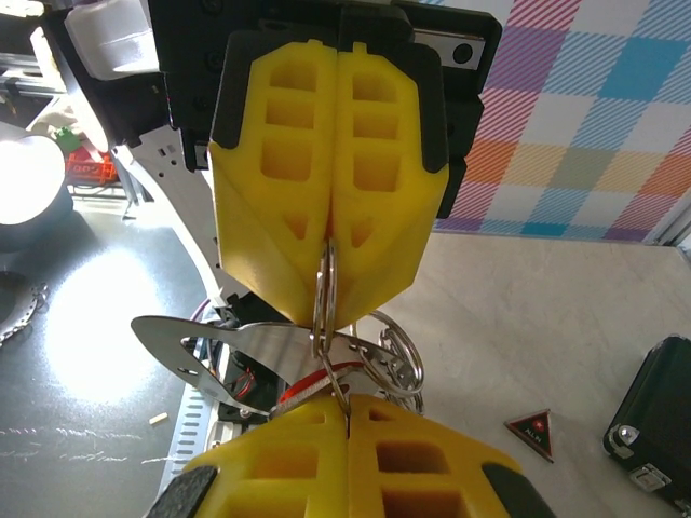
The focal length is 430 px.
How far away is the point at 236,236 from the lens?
0.296 ft

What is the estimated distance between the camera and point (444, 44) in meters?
0.129

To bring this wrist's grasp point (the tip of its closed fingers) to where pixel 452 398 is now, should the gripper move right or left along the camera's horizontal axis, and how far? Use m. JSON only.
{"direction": "right", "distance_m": 0.150}

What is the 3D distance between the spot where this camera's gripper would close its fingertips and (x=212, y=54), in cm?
10.5

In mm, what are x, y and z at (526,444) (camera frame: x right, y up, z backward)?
(236, -233, -534)

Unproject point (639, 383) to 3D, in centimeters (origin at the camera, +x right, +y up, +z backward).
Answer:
(39.2, -16.1, -55.0)

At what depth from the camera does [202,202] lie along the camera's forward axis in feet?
1.484

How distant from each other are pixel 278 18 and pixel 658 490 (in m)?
0.630

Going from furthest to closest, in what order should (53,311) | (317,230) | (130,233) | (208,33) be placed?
(130,233), (53,311), (208,33), (317,230)

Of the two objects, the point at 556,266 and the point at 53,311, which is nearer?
the point at 53,311

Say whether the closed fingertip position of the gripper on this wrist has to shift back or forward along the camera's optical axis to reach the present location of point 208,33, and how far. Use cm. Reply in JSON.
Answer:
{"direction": "forward", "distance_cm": 2.5}

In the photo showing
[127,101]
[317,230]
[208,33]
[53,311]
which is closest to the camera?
[317,230]

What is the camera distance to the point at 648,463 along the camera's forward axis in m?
0.481

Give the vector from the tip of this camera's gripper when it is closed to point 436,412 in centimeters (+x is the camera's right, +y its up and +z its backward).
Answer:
(12.4, -16.4, -46.0)

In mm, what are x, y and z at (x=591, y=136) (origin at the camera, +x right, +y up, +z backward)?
(412, 204, -691)

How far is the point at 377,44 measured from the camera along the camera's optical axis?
104 mm

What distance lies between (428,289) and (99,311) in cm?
49.8

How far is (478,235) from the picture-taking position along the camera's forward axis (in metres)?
0.781

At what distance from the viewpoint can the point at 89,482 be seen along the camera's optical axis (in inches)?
18.41

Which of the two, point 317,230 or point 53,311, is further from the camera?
point 53,311

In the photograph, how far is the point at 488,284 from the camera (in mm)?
706

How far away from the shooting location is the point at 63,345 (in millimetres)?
572

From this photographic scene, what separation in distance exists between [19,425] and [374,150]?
60.7 cm

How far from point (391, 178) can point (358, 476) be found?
0.059 metres

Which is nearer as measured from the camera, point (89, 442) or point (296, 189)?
point (296, 189)

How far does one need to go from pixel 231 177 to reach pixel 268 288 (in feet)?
0.081

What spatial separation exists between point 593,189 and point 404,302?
0.431 m
